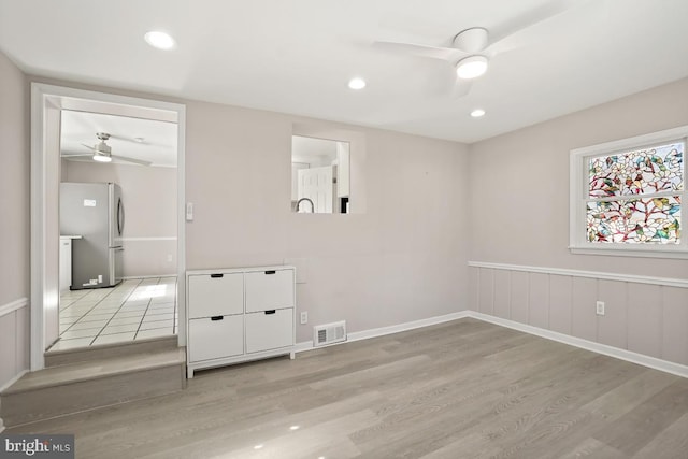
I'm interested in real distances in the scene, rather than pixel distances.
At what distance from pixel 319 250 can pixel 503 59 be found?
7.54 feet

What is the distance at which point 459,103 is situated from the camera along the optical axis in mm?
3043

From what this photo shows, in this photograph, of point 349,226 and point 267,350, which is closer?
point 267,350

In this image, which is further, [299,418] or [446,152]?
[446,152]

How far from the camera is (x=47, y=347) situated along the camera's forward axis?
2.50 meters

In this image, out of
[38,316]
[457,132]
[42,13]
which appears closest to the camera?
[42,13]

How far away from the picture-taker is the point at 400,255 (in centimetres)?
390

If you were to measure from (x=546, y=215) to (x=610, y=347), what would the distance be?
1394mm

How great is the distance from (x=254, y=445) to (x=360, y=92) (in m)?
2.68

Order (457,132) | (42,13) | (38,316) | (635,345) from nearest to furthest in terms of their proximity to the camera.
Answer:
(42,13), (38,316), (635,345), (457,132)

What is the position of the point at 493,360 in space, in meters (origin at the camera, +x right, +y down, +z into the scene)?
(1.38, 1.21, 2.95)

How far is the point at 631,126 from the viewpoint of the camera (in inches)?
112

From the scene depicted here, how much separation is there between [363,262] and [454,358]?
133 cm

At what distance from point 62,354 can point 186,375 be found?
913 millimetres

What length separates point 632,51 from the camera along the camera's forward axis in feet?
7.02

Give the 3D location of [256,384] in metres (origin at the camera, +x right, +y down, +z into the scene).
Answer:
(-0.69, 1.23, 2.54)

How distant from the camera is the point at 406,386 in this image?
249 cm

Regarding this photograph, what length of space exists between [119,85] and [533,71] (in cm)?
324

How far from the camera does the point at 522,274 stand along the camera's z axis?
12.4 ft

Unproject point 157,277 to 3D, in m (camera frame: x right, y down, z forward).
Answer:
(-3.75, 0.97, 6.45)

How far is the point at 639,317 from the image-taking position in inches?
112

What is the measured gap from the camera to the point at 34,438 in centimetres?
188

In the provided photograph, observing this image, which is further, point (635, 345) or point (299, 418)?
point (635, 345)
